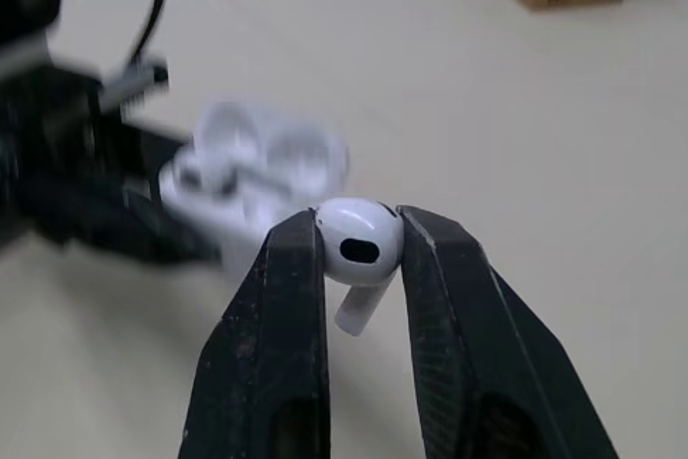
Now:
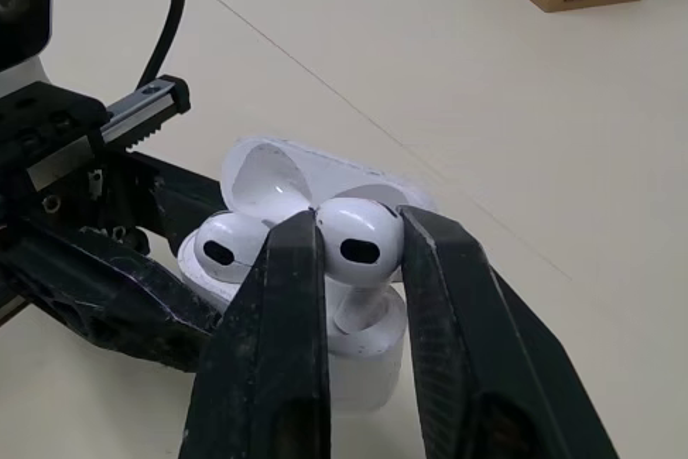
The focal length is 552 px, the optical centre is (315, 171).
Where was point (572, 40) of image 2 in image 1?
[553, 38]
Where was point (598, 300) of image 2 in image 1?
[557, 266]
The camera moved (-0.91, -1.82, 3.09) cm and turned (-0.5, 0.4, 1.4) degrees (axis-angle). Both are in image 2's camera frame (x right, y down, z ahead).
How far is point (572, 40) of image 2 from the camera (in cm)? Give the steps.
Same point in image 1: (553, 38)
Lens distortion: small
Without the rotation = (553, 38) rotated by (0.5, -0.4, -1.4) degrees = (546, 28)
Disparity in x = 546 − 572 = -26 px
Pixels from centre = 546 − 315 = 231 px
Depth = (focal length × move right − pixels from centre × move ahead) ÷ disparity = (552 × (-0.91) − 231 × 3.09) ÷ (-26) = (-502.32 − 713.79) ÷ (-26) = -1216.11 ÷ (-26) = 46.8 cm
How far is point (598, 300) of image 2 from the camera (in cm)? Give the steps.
Same point in image 1: (557, 266)
Lens distortion: small
Without the rotation = (557, 266) rotated by (0.5, -0.4, -1.4) degrees = (554, 255)
Disparity in y = 255 − 300 = -45 px
Pixels from centre = 255 − 171 = 84 px
Depth = (focal length × move down − pixels from centre × move ahead) ÷ disparity = (552 × (-1.82) − 84 × 3.09) ÷ (-45) = (-1004.64 − 259.56) ÷ (-45) = -1264.2 ÷ (-45) = 28.1 cm
